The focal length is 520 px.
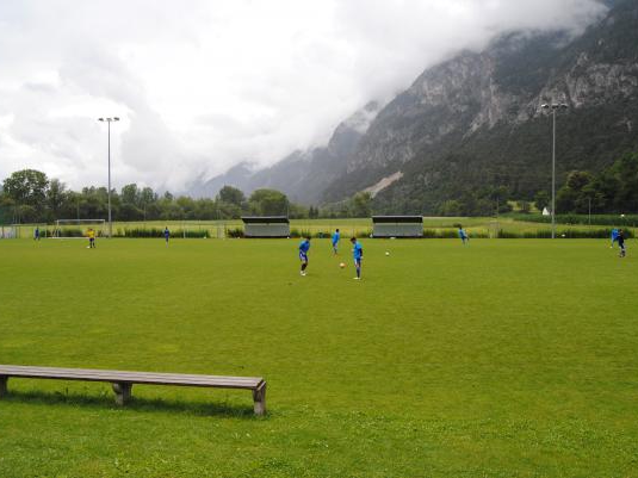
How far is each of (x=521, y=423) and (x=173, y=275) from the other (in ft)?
55.1

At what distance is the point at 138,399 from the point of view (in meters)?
6.58

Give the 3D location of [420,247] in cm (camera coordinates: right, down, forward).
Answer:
(759, 63, 3872)

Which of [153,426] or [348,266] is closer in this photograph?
[153,426]

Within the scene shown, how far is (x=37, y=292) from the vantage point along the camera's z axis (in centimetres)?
1602

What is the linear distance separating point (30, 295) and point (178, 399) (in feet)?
36.7

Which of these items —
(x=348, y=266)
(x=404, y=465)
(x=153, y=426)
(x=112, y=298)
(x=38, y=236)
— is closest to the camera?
(x=404, y=465)

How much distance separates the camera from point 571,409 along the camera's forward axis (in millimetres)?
6393

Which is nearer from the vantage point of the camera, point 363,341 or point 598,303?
point 363,341

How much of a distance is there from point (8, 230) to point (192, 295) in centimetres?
5540

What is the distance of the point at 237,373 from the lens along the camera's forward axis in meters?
7.86

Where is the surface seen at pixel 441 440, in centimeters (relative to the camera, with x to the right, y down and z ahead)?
(127, 209, 536)

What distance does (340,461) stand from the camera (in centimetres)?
483

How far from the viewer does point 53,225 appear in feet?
249

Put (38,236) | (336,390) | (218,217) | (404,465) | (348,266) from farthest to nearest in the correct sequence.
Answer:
(218,217), (38,236), (348,266), (336,390), (404,465)

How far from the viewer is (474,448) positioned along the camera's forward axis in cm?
515

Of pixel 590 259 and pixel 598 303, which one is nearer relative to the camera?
pixel 598 303

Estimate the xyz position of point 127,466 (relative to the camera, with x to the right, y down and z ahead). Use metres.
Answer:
(-1.73, 2.05, 4.69)

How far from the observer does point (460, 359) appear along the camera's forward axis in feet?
28.4

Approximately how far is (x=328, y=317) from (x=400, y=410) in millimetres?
5852

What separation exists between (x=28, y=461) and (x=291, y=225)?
5787 centimetres

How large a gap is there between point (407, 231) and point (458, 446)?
160 ft

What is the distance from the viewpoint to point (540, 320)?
38.4ft
